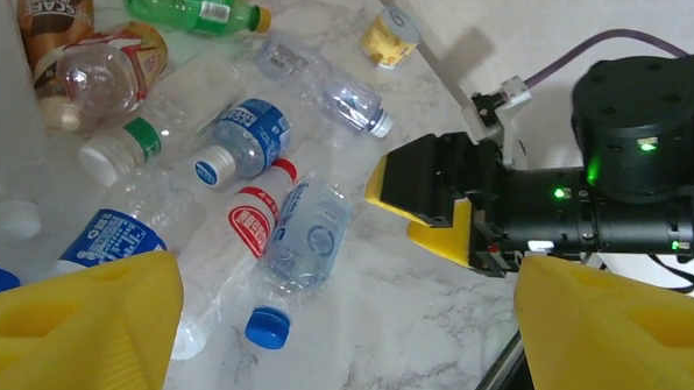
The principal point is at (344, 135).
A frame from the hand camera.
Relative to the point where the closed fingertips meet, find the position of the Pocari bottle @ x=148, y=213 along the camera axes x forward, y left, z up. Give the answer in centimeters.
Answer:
(23.0, 14.1, -2.6)
